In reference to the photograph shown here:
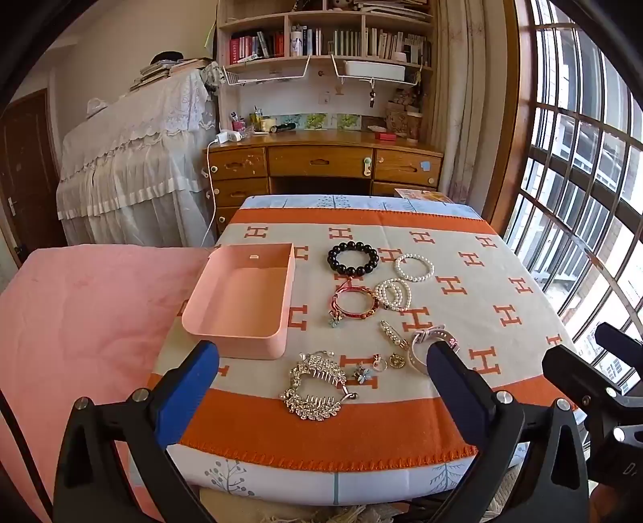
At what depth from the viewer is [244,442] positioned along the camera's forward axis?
7.78 inches

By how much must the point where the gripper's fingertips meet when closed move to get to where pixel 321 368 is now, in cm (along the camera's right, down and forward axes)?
(0.2, 7.4, 13.8)

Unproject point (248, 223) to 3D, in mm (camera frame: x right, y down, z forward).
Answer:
(-159, -110, 528)

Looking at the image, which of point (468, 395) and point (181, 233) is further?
point (181, 233)

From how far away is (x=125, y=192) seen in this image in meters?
1.052

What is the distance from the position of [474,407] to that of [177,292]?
0.629 metres

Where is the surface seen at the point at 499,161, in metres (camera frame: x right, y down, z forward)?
(0.732, -0.453, 0.735)

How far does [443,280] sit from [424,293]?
2.17 inches

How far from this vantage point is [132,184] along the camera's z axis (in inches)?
40.49

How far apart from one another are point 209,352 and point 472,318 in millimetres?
353

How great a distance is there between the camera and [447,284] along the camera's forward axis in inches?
14.77

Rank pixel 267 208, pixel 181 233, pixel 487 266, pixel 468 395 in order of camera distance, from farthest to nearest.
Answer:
1. pixel 181 233
2. pixel 267 208
3. pixel 487 266
4. pixel 468 395

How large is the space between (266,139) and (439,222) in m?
0.936

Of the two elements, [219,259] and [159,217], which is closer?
[219,259]

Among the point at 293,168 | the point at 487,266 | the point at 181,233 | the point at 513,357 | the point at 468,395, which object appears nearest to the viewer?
the point at 468,395

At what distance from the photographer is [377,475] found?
0.170 m

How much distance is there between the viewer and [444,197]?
37.25 inches

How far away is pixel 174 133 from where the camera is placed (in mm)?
981

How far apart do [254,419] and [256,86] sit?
1.719 meters

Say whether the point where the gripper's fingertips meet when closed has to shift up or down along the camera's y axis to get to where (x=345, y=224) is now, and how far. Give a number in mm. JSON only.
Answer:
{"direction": "up", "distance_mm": 139}

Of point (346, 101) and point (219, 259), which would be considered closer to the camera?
point (219, 259)

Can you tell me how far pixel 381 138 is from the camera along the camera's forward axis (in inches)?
42.34

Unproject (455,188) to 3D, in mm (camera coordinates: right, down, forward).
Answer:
(667, -414, 1034)

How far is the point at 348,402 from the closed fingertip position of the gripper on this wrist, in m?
0.150

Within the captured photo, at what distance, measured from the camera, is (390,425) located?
0.696 ft

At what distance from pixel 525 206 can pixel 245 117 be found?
1.644 meters

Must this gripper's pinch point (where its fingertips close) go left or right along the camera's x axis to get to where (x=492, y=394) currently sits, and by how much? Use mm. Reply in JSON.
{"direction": "right", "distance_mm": 60}
